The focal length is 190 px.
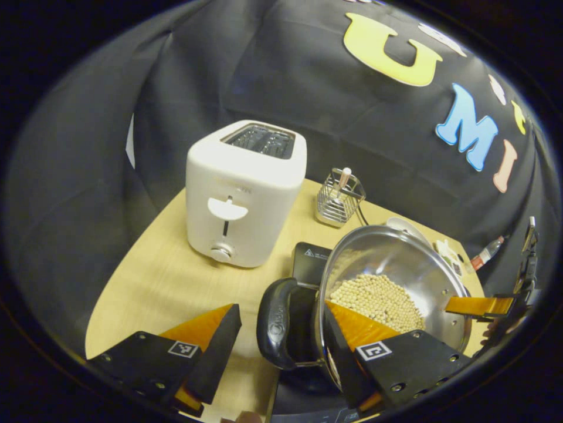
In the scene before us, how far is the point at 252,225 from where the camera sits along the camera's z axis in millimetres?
199

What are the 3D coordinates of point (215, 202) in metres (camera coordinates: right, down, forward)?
(-0.064, -0.010, 0.175)

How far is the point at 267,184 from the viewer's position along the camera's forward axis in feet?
0.55

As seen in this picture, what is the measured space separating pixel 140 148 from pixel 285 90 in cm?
53.5

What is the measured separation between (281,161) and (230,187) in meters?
0.07

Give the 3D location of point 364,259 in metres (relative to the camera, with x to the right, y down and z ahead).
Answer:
(0.110, 0.071, 0.224)

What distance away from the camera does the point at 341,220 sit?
410mm

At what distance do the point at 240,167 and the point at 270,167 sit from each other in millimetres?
30

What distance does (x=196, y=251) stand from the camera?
26.4 centimetres

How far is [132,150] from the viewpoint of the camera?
1.602 ft

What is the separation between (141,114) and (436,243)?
3.803 ft

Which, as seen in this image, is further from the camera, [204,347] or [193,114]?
[193,114]

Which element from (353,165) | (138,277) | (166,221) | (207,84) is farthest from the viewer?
(353,165)

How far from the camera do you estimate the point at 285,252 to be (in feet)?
1.04

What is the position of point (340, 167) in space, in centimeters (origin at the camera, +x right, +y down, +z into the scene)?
(18.6, -15.7, 55.8)

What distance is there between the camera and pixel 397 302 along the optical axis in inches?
7.96

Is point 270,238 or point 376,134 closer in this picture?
point 270,238

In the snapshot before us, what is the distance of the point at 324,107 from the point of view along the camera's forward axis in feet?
1.42

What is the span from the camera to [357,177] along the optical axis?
22.61 inches

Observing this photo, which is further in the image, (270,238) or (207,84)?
(207,84)

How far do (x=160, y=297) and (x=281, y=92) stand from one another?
0.56 meters

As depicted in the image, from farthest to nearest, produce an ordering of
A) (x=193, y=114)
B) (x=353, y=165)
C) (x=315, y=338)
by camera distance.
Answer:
1. (x=353, y=165)
2. (x=193, y=114)
3. (x=315, y=338)

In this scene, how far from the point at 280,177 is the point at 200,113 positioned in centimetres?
46.1
